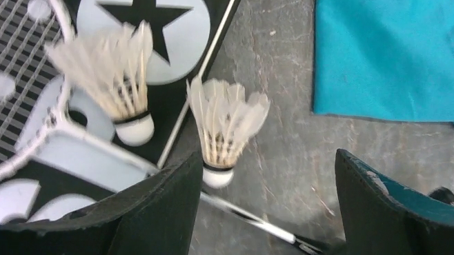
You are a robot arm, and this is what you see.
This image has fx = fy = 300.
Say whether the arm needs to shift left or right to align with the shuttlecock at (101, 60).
left

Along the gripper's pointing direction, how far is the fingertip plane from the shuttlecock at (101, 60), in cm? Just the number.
6.8

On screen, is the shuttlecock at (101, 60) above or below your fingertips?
above

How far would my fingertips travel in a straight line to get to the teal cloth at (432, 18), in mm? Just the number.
203

